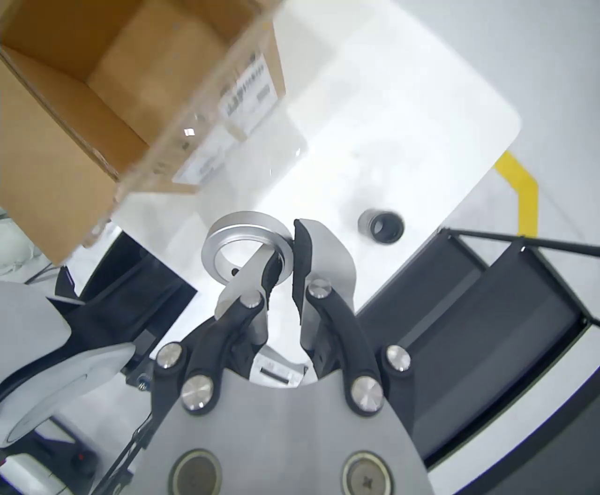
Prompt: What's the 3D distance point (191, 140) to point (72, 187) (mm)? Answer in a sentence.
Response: The estimated distance from point (72, 187) to point (191, 140) is 139 mm.

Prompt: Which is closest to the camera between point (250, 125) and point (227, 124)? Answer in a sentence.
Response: Weighing point (250, 125) against point (227, 124) for camera distance, the nearer is point (227, 124).

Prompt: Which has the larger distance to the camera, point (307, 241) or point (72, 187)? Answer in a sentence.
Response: Comparing point (72, 187) and point (307, 241), the more distant object is point (72, 187).

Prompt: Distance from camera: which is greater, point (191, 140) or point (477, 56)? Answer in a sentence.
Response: Looking at point (191, 140) and point (477, 56), the one further back is point (477, 56).

